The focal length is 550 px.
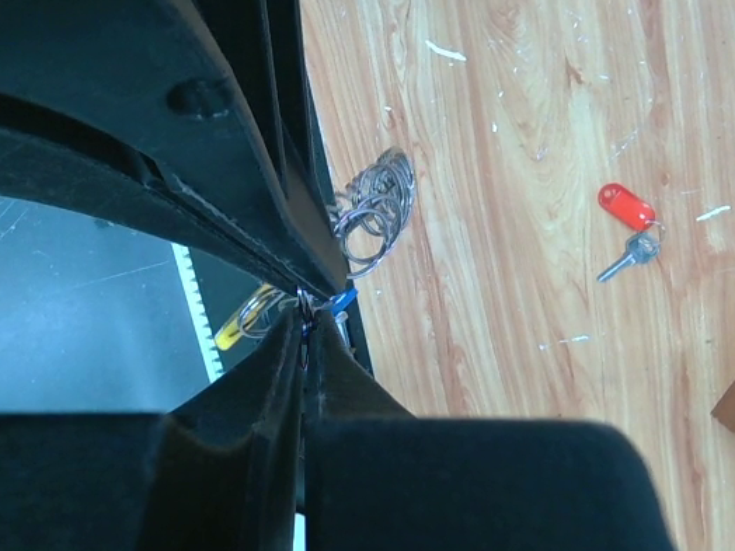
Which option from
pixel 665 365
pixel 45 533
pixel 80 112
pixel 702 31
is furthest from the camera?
pixel 665 365

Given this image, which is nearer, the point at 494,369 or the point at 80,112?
the point at 80,112

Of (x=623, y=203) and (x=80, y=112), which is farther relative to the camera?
(x=623, y=203)

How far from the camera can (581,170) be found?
44.4 cm

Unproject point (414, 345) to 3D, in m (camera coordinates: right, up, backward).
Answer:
(0.040, -0.060, -0.480)

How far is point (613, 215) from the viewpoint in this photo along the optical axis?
0.449m

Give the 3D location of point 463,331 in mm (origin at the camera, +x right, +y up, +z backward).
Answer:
(81, -47, -476)

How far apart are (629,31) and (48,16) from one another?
47.0 cm

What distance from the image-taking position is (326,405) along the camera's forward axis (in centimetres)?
8.3

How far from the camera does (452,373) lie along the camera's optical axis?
485mm

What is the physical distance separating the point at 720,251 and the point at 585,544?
50.7cm

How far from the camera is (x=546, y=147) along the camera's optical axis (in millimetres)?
441

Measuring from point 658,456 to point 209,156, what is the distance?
1.745 feet

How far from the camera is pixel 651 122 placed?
43.5 centimetres

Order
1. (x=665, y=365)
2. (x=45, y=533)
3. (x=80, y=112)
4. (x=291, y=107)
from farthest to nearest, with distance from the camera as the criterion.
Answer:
(x=665, y=365), (x=291, y=107), (x=80, y=112), (x=45, y=533)

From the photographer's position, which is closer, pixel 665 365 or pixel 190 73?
pixel 190 73

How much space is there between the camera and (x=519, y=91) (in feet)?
1.417

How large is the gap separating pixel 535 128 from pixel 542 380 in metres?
0.214

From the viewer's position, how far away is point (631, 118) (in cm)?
43.5

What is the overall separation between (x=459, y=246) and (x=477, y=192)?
46 mm

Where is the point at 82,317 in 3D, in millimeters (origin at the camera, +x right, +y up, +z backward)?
(-260, -38, -480)

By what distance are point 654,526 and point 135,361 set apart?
516mm

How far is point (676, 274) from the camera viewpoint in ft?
1.513
